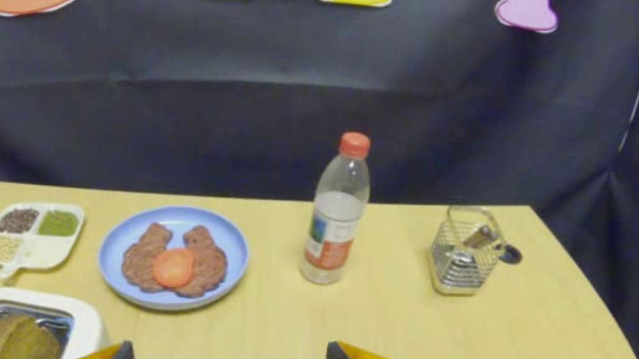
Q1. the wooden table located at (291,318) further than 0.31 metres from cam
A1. Yes

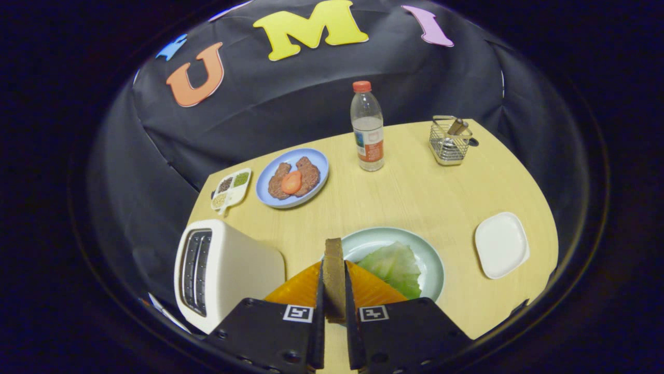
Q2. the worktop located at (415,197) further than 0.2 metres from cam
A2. Yes

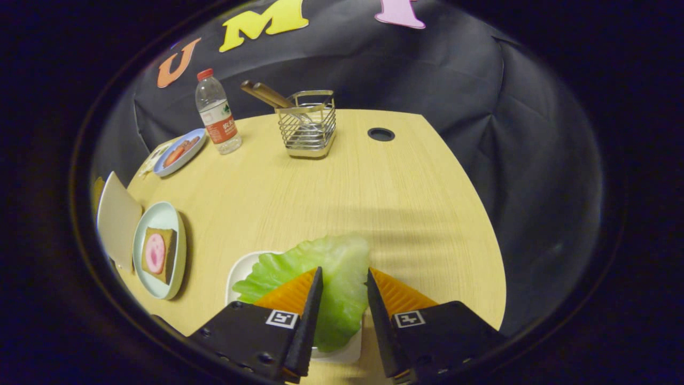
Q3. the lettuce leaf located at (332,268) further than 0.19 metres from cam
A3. No

